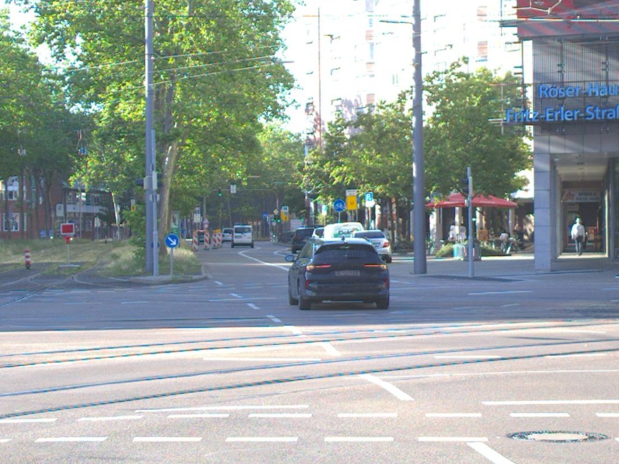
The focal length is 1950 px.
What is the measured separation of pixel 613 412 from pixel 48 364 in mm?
8686

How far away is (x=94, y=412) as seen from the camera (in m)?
16.9

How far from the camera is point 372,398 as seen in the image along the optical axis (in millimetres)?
17694

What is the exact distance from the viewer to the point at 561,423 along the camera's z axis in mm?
15497

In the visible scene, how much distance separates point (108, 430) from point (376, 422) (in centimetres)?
215

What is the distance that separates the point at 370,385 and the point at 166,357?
502cm

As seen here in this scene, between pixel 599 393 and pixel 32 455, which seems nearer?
pixel 32 455

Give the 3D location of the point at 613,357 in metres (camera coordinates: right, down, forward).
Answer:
(3.59, 1.48, 22.98)

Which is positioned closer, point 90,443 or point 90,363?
point 90,443

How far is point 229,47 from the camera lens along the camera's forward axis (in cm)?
7879

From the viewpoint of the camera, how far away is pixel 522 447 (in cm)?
1374

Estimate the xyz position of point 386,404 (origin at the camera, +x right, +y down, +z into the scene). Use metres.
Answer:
(0.68, 1.50, 17.06)

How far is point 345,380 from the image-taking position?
2006 cm

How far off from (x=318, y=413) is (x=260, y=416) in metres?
0.54

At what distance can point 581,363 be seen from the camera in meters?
21.8

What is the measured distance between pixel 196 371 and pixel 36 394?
9.66 ft

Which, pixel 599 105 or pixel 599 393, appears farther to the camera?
pixel 599 105

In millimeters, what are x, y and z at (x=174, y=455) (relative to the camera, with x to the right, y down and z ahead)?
(-930, 1535, 13443)

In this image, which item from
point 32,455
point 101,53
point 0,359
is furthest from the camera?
point 101,53

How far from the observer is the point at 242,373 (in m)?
20.9

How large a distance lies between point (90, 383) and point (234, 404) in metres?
3.28

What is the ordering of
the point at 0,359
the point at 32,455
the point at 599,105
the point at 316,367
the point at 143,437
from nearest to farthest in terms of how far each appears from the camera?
the point at 32,455, the point at 143,437, the point at 316,367, the point at 0,359, the point at 599,105

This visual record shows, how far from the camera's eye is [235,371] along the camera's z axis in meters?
21.8
